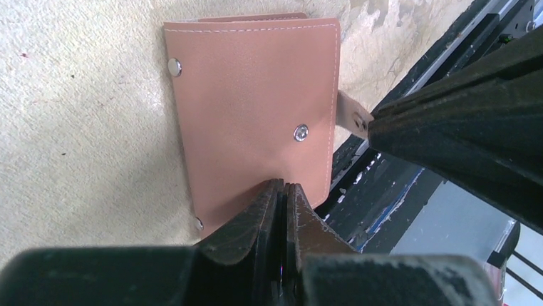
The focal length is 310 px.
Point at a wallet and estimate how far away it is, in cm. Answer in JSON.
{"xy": [254, 63], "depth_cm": 12.1}
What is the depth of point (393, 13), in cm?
20.7
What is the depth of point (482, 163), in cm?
11.4
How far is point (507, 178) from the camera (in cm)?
11.3
